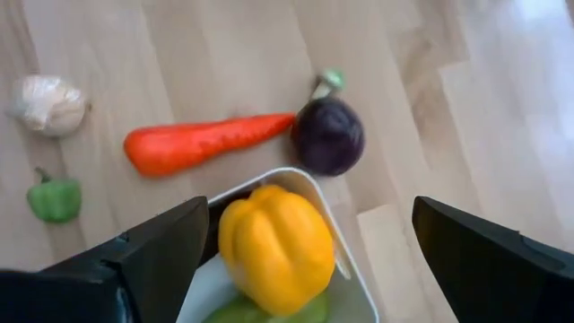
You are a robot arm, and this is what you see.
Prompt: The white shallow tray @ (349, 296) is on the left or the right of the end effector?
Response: I'd say right.

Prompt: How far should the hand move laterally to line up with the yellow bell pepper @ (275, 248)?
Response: 1.8 centimeters left, roughly.

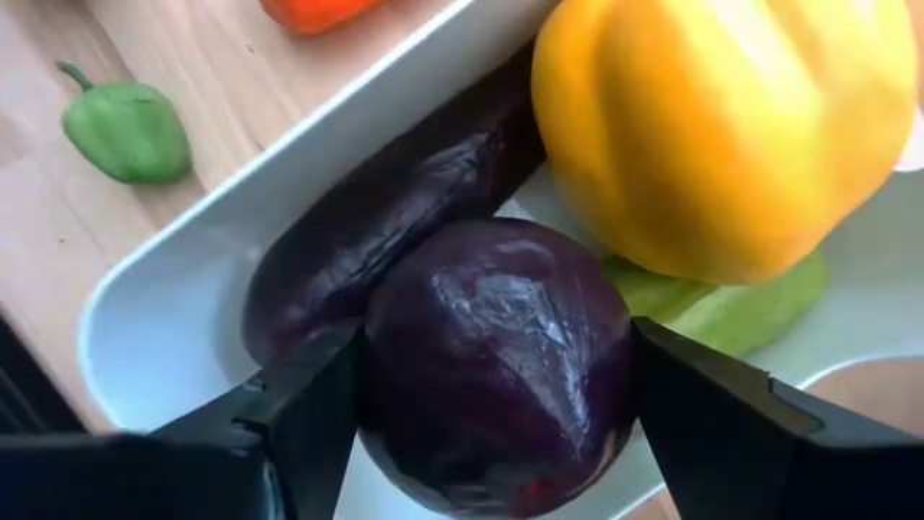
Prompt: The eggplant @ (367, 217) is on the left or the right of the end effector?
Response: I'd say left.

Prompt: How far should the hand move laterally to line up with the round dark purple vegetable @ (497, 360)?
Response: 0.4 centimeters left, roughly.

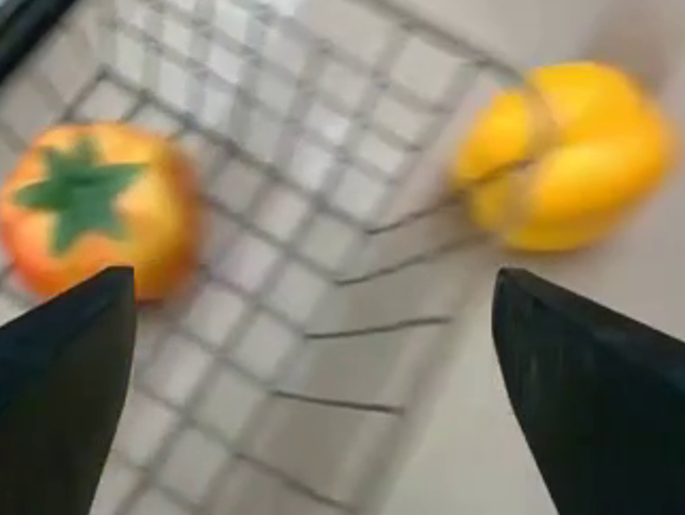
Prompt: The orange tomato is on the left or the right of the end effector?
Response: I'd say left.

